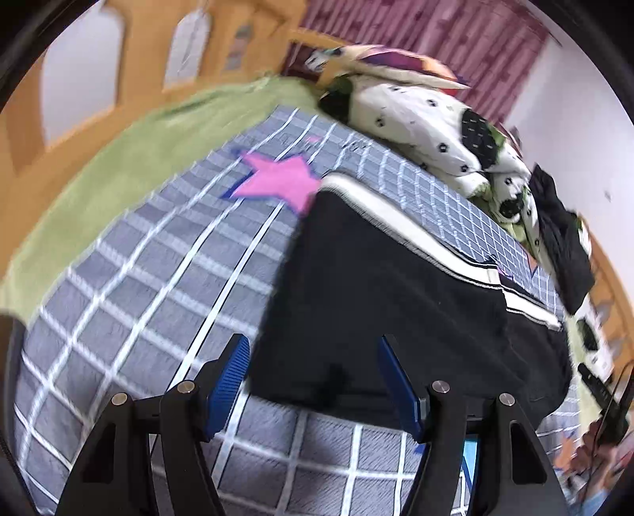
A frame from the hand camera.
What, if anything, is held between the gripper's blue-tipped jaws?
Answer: Nothing is held between the jaws, which are open.
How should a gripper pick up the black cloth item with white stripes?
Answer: Pinch a fold or edge of the fabric and lift it slowly so that it doesn't snag the bed cover beneath.
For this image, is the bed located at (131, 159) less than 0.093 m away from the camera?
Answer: no
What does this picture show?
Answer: A gripper with blue-tipped jaws reaches over a bed with a grey checked cover, where a black garment with white stripes lies spread out near a pile of bedding and a wooden rail.
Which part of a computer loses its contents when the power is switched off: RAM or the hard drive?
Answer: RAM
